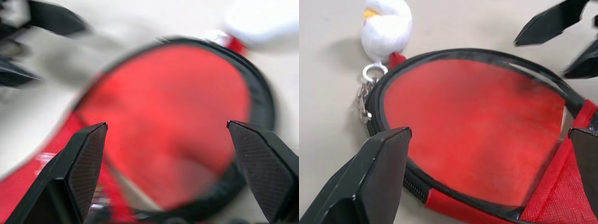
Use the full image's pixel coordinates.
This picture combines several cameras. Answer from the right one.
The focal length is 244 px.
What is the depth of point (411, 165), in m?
0.144
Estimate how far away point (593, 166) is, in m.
0.085
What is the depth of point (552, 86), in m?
0.241
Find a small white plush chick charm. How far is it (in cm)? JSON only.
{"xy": [386, 25], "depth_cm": 20.4}
